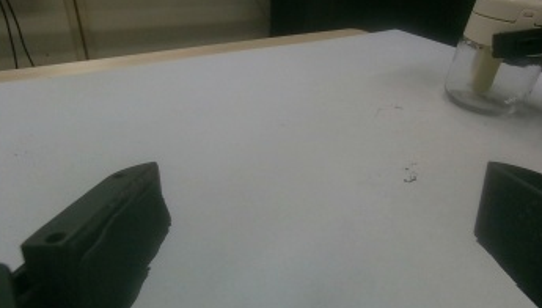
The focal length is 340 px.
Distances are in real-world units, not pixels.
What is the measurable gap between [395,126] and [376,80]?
0.386 feet

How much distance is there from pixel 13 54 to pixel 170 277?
4.638 feet

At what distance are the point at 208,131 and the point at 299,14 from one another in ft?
4.347

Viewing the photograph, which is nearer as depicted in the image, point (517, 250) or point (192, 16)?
point (517, 250)

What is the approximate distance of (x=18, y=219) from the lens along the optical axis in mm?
188

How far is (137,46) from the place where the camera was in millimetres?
1483

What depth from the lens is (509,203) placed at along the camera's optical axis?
0.253 feet

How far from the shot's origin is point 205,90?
0.349 metres

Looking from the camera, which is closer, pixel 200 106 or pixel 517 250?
pixel 517 250

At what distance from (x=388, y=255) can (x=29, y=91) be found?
1.091 feet

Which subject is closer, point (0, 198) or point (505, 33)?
point (0, 198)

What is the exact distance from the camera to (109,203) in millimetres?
71

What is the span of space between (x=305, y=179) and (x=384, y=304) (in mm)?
98

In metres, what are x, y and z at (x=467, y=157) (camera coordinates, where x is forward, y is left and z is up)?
(0.279, -0.166, -0.003)

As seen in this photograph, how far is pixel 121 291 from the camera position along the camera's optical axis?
70mm

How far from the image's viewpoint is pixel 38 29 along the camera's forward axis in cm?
121.9

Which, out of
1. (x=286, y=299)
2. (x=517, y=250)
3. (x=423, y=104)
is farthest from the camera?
(x=423, y=104)

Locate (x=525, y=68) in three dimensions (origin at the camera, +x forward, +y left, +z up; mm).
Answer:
(321, -249, 84)

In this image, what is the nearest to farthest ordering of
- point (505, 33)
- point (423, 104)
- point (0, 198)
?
point (0, 198)
point (505, 33)
point (423, 104)

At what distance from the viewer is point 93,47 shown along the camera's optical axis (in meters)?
1.371

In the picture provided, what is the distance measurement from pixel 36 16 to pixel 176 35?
0.534 meters

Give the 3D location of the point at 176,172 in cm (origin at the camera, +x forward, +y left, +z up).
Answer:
(23.3, 6.4, -1.2)

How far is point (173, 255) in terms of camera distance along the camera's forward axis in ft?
0.574
